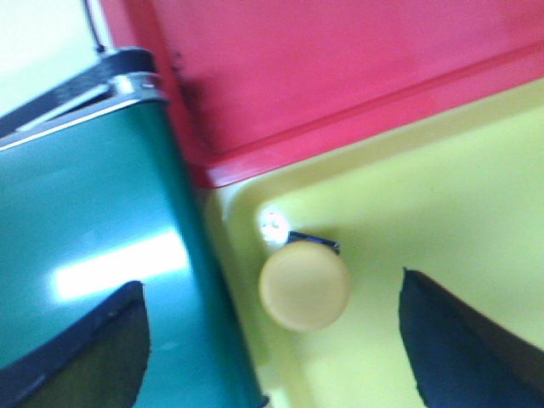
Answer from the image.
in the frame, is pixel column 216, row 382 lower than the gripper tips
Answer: Yes.
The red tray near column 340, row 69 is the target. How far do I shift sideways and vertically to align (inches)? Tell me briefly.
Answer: Adjust 1.5 in right and 2.1 in up.
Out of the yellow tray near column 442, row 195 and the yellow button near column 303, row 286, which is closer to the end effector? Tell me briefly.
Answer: Pretty sure it's the yellow button.
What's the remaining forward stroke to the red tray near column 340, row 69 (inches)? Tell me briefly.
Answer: The red tray near column 340, row 69: 6.4 in.
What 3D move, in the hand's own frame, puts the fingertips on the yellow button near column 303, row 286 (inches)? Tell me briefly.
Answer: Shift 0.4 in right, 1.0 in down and 2.0 in forward.
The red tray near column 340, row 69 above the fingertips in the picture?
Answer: Yes.
